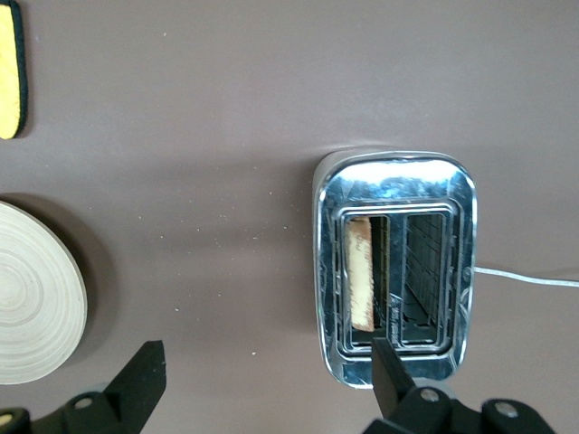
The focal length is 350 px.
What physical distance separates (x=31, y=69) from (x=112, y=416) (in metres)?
0.562

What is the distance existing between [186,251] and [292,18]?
0.361 metres

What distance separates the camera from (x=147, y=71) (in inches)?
18.85

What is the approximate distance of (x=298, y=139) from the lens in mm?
490

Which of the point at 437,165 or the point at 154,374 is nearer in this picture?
the point at 154,374

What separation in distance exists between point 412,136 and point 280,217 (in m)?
0.216

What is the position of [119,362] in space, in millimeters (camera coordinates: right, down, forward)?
(-288, 241, 583)

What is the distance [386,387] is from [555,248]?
1.719ft

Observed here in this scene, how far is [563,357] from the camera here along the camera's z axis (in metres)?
0.547

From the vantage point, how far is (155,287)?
21.66 inches

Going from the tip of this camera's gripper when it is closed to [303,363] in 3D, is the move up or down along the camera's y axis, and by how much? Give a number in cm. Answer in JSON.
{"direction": "down", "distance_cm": 17.8}

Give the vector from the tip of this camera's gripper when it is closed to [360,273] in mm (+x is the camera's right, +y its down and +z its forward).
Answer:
(78, -6, 177)

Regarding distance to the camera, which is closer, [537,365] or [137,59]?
[137,59]

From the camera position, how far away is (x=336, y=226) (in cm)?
33.1

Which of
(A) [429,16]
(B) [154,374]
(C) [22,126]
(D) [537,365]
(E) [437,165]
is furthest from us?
(D) [537,365]

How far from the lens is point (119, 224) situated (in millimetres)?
530

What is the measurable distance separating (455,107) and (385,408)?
0.450 m

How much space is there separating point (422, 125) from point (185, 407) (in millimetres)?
591

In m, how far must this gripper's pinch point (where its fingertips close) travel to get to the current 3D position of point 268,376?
0.460

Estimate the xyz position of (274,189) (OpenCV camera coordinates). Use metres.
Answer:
(-0.025, -0.042, 0.507)

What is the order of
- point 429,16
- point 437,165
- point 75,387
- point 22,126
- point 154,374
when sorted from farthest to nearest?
point 75,387 → point 22,126 → point 429,16 → point 437,165 → point 154,374

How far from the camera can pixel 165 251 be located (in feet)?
1.758

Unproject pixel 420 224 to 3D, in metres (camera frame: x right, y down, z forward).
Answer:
(0.133, 0.006, 0.363)

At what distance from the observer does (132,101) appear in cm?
48.8

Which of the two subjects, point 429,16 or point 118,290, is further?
point 118,290

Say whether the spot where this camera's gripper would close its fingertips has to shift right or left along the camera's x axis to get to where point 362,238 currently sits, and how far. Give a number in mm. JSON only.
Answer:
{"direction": "right", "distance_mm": 78}

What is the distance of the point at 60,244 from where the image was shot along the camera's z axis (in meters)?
0.515
